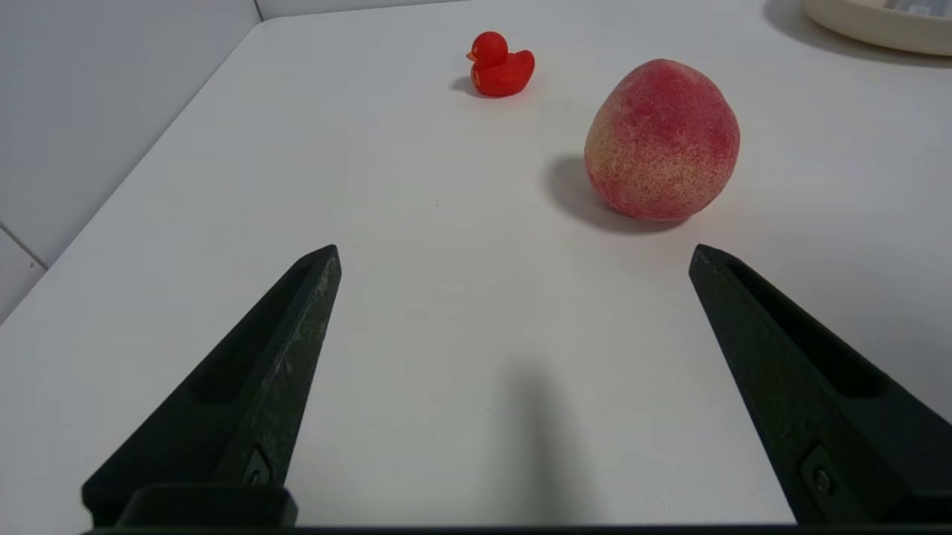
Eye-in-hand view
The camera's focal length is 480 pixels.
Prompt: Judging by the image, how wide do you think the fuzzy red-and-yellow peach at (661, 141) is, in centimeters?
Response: approx. 7.2 cm

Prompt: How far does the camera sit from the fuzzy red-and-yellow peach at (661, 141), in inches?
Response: approx. 8.7 in

